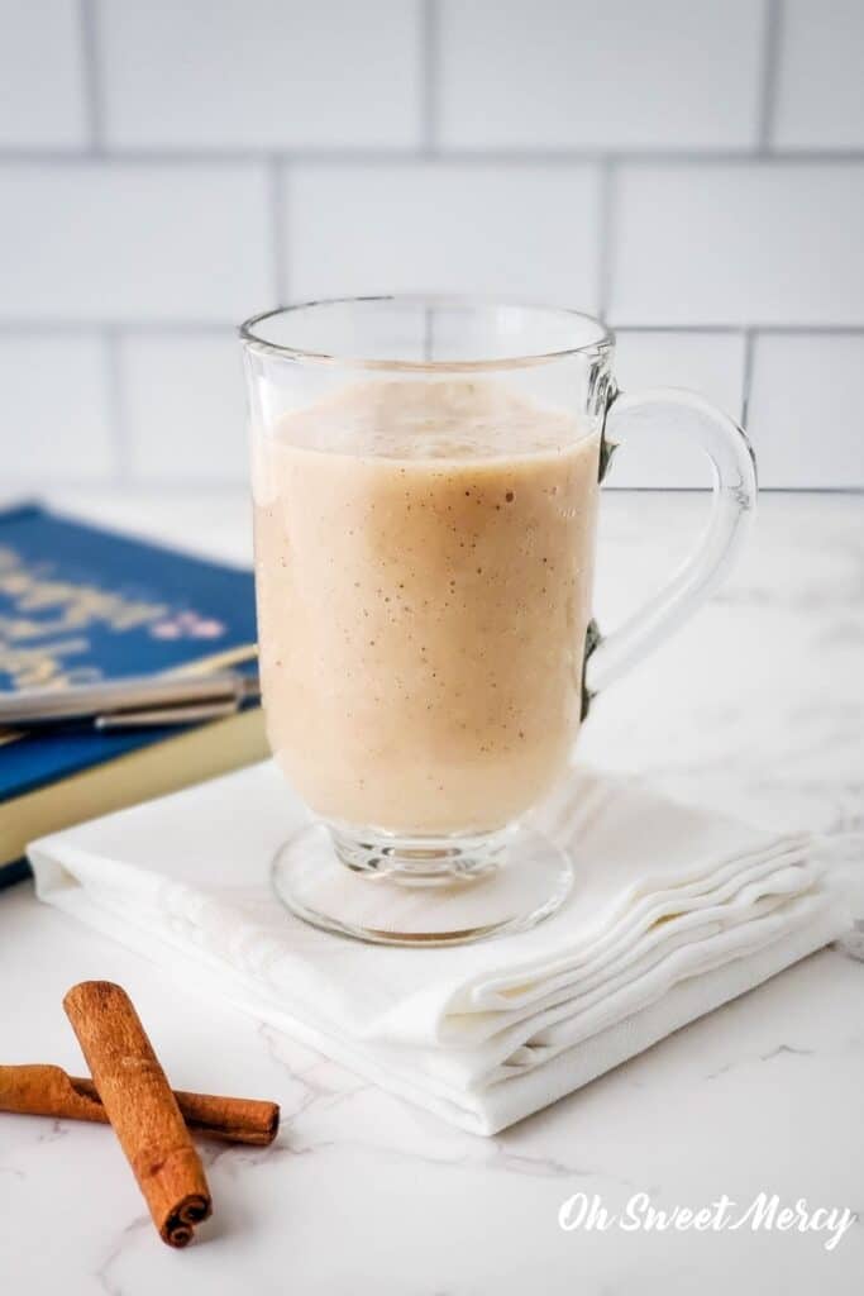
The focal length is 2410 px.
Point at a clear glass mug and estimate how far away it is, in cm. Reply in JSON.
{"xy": [443, 592], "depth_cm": 50.8}
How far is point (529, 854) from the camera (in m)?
0.560
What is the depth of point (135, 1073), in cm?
47.5
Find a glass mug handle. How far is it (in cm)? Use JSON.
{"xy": [707, 548], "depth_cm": 54.2}
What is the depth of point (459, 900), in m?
0.540
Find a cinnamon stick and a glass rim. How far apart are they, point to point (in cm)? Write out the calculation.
Cinnamon stick: at (142, 1109), depth ≈ 46.4 cm
Glass rim: at (429, 366), depth ≈ 49.0 cm
Gap across the image ≈ 15.6 cm
Depth gap = 49.0 - 46.4 = 2.6 cm
Total distance = √(gap across the image² + depth gap²) = √(15.6² + 2.6²) = 15.8 cm
